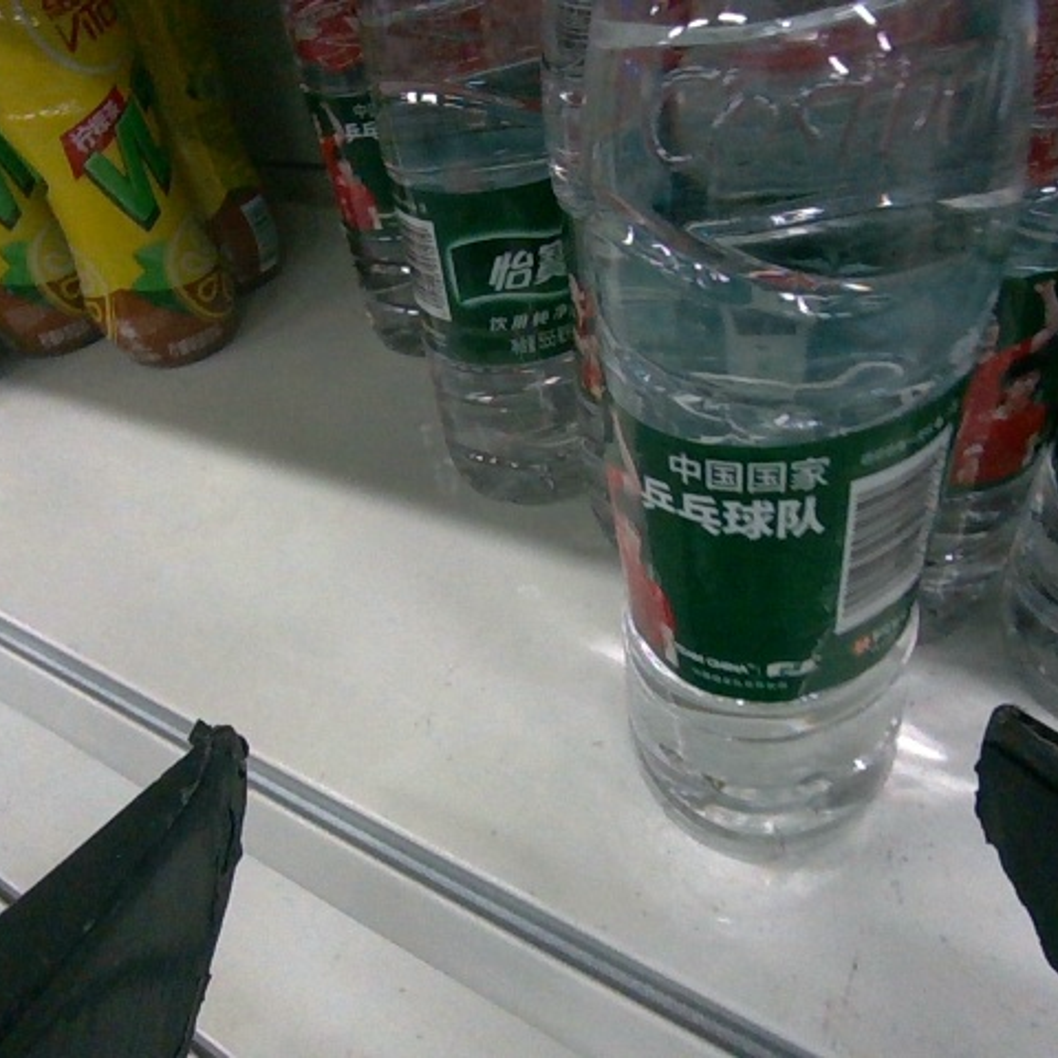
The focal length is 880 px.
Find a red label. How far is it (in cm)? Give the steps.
Pixel: (91, 137)
Endpoints: (69, 159), (122, 98)
Apparent span = √((122 - 69)² + (159 - 98)²) = 81 px
Physical span ≈ 3.3 cm
Depth = focal length × physical span / apparent span = 880 × 3.3 / 81 = 35.9 cm
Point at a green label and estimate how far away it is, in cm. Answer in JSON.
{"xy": [772, 560], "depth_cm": 13.0}
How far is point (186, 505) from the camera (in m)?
0.34
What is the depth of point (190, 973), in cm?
8.7
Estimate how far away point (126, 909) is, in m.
0.07
